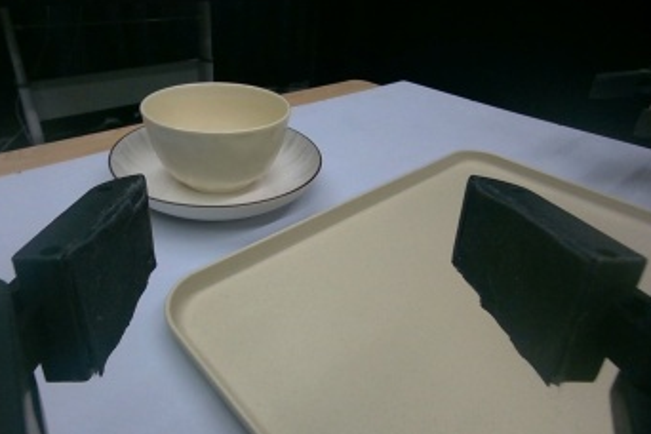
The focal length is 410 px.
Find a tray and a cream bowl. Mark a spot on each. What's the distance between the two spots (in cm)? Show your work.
Tray: at (339, 335), depth ≈ 23.0 cm
Cream bowl: at (216, 122), depth ≈ 39.1 cm
Difference in the image plane ≈ 18.1 cm
Depth difference = 39.1 - 23.0 = 16.1 cm
Total distance = sqrt(difference in the image plane^2 + depth difference^2) = sqrt(18.1^2 + 16.1^2) = 24.2 cm
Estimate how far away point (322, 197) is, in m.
0.363
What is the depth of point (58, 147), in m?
0.469
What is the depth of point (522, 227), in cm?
8.4
